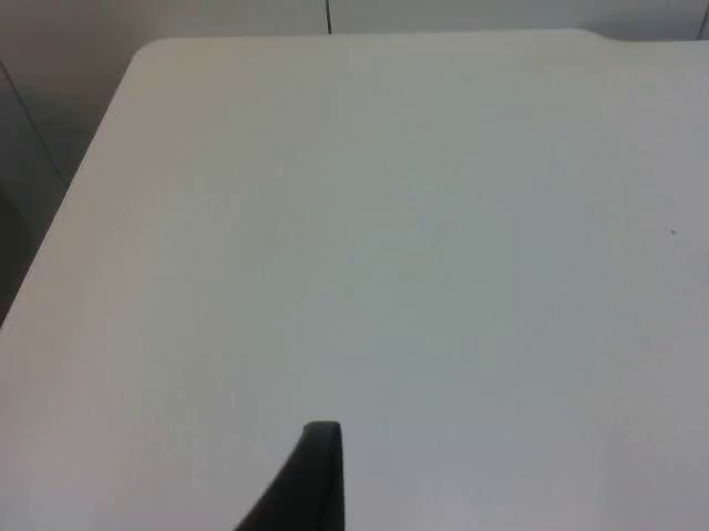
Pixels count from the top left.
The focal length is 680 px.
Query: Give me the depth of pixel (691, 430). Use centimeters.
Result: 42.1cm.
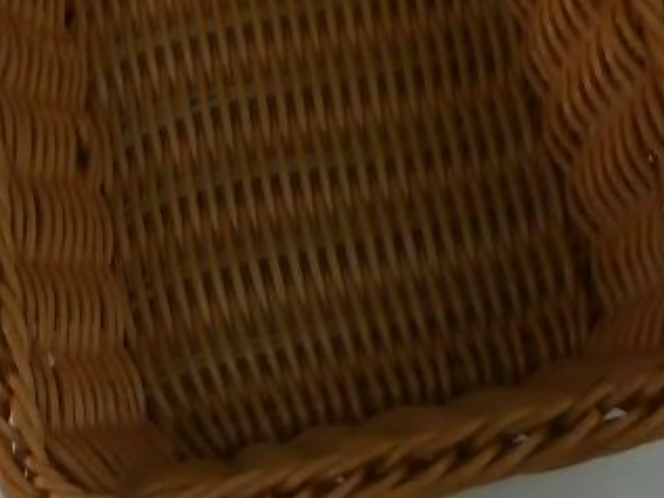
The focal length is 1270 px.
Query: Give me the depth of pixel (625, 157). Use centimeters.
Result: 34.3cm.
